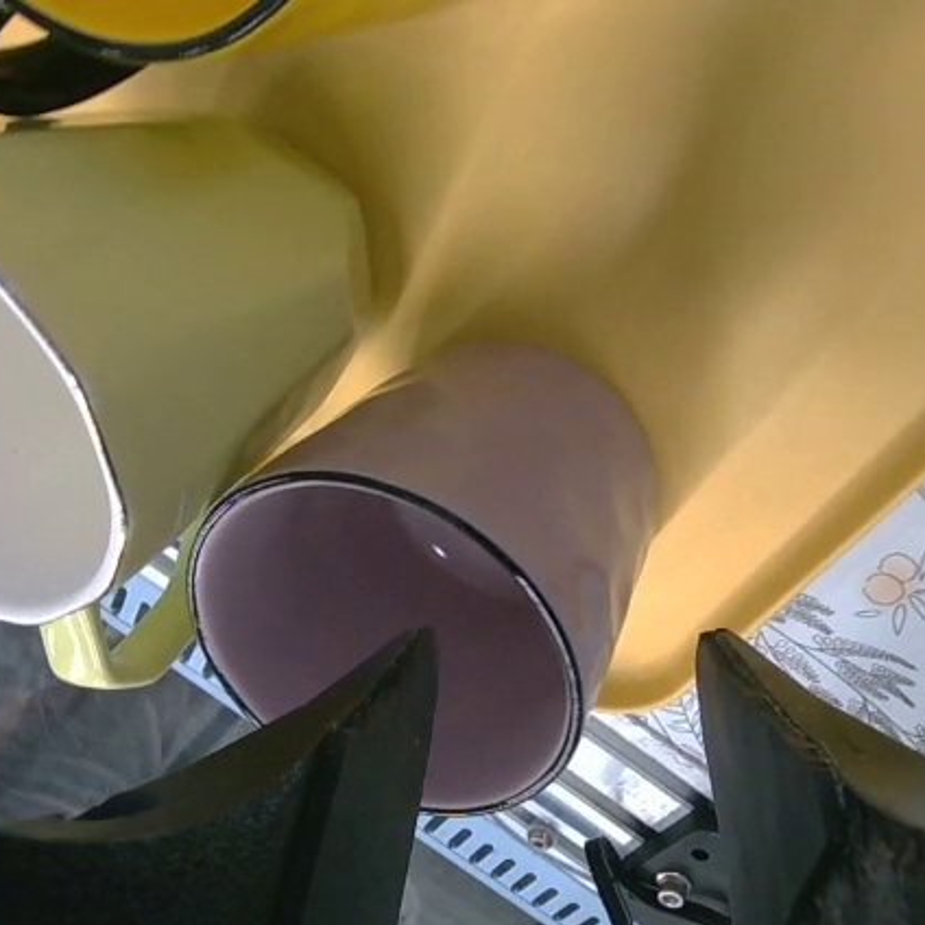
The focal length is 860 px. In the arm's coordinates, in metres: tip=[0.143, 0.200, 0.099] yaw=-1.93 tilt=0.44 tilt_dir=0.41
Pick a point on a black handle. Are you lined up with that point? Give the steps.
Black handle: at (35, 77)
Spot straight below the gripper: (584, 606)
Error right in the picture ≈ -0.100 m
Error up in the picture ≈ 0.085 m
Picture right, in the arm's axes = (cos(yaw), sin(yaw)) = (cos(-1.93), sin(-1.93)) = (-0.352, -0.936)
Picture up, in the arm's axes = (-sin(yaw), cos(yaw)) = (0.936, -0.352)
Move = error right * picture right + error up * picture up = -0.100 * (-0.352, -0.936) + 0.085 * (0.936, -0.352) = (0.115, 0.064) m
New position = tip + move = (0.143, 0.200) + (0.115, 0.064) = (0.258, 0.264) m
Length of the move = sqrt(0.115^2 + 0.064^2) = 0.132 m
Lined up (within 0.02 m)? 0.132 >= 0.02, so no
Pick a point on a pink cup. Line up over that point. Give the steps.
Pink cup: at (478, 502)
Spot straight below the gripper: (584, 606)
Error right in the picture ≈ -0.020 m
Error up in the picture ≈ 0.018 m
Picture right, in the arm's axes = (cos(yaw), sin(yaw)) = (cos(-1.93), sin(-1.93)) = (-0.352, -0.936)
Picture up, in the arm's axes = (-sin(yaw), cos(yaw)) = (0.936, -0.352)
Move = error right * picture right + error up * picture up = -0.020 * (-0.352, -0.936) + 0.018 * (0.936, -0.352) = (0.024, 0.012) m
New position = tip + move = (0.143, 0.200) + (0.024, 0.012) = (0.167, 0.212) m
Length of the move = sqrt(0.024^2 + 0.012^2) = 0.027 m
Lined up before moving (within 0.02 m)? 0.027 >= 0.02, so no
